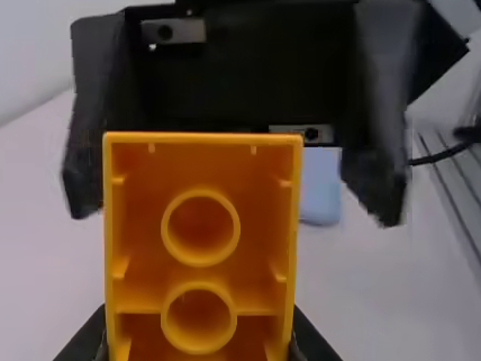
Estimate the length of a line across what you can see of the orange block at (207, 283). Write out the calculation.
True span ≈ 3.4 cm
Edge pixels: (106, 283), (293, 283)
Apparent span = 293 − 106 = 187 px
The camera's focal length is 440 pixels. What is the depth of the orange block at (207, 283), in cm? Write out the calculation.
Distance from the camera = focal length × true span ÷ apparent span = 440 × 3.4 ÷ 187 = 8.0 cm
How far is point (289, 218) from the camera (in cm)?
7.8
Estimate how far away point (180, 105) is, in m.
0.186
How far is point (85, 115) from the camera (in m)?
0.123
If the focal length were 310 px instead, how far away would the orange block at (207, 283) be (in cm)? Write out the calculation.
Distance from the camera = focal length × true span ÷ apparent span = 310 × 3.4 ÷ 187 = 5.6 cm
